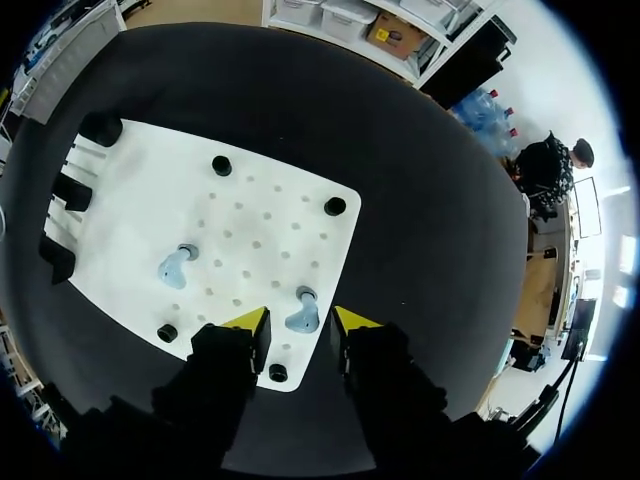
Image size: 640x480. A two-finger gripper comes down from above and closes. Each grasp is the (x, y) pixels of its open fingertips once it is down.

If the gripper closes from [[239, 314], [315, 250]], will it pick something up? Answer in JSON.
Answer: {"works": false, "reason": "misses"}

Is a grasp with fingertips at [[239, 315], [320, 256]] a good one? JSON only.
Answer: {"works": false, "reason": "slips"}

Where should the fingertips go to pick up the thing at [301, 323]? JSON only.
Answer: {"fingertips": [[282, 286], [320, 327]]}

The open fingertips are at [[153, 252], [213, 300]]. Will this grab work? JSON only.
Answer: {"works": true}

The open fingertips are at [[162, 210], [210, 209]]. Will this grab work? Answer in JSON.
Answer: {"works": false, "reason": "misses"}

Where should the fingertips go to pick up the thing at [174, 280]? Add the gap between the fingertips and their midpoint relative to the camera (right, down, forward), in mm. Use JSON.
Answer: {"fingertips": [[177, 291], [198, 237]], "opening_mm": 37, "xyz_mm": [-74, 19, 114]}

